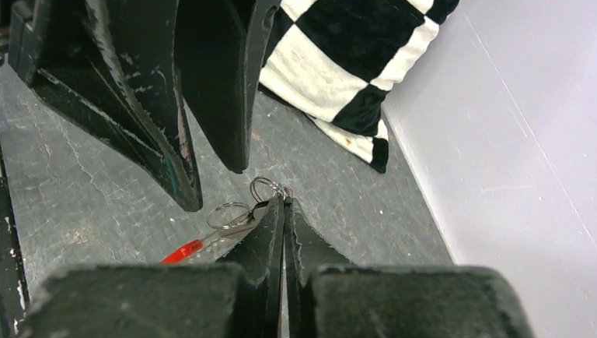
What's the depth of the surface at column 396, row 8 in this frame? 49.9 cm
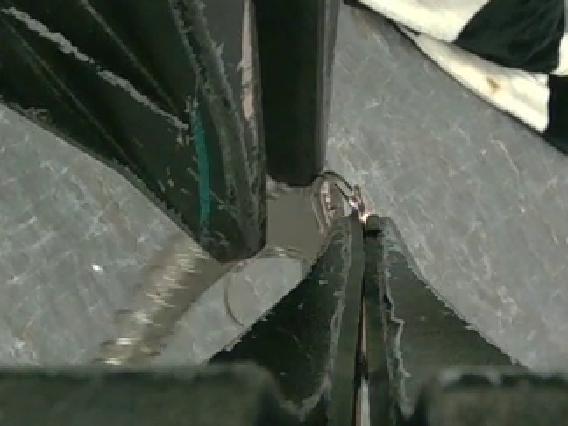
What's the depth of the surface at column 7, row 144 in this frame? 46.5 cm
